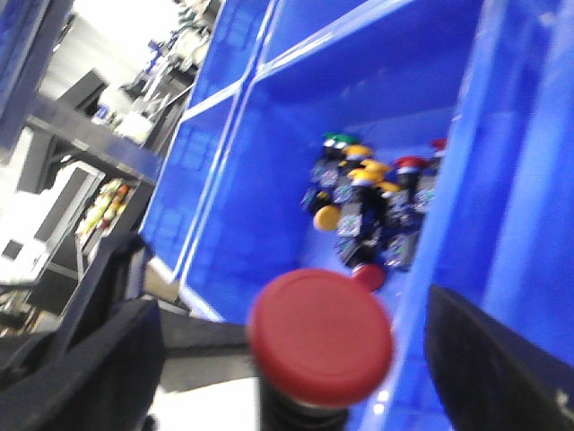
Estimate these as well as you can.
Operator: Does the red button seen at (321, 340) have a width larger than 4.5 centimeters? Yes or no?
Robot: no
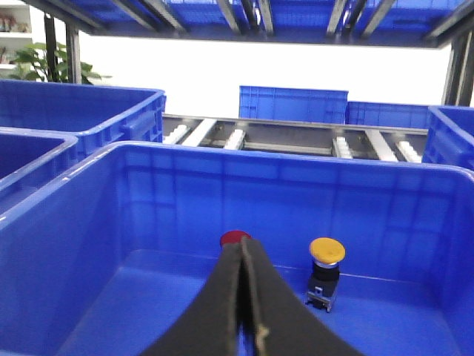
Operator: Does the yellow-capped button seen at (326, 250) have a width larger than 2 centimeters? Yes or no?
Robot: yes
